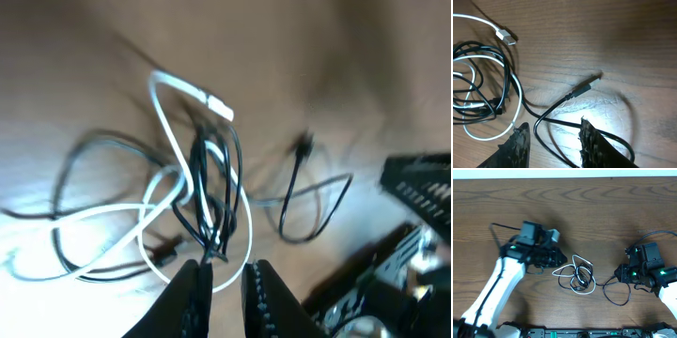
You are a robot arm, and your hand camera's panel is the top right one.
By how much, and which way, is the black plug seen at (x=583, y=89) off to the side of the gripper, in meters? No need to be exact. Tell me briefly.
For the black plug seen at (x=583, y=89): 0.04m right.
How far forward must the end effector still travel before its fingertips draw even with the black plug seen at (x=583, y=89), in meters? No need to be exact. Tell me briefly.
0.09m forward.
